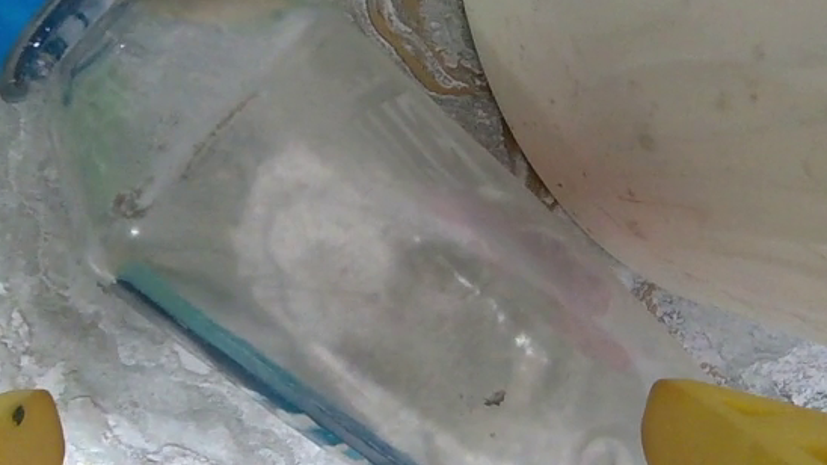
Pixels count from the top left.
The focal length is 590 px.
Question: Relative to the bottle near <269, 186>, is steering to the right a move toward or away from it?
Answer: Away from

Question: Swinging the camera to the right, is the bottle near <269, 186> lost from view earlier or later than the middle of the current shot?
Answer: Earlier

